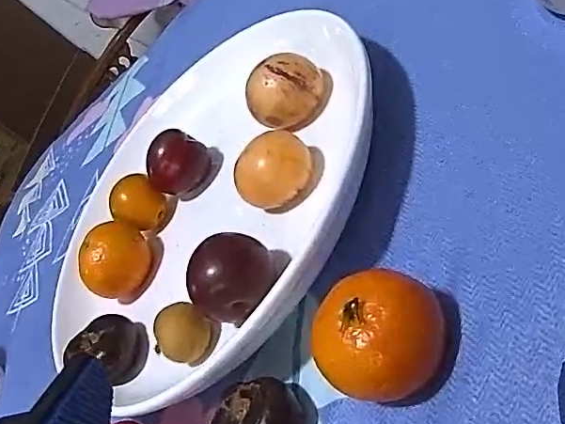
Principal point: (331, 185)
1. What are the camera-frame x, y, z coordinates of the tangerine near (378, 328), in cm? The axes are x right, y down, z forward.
1.2, 4.1, 17.4
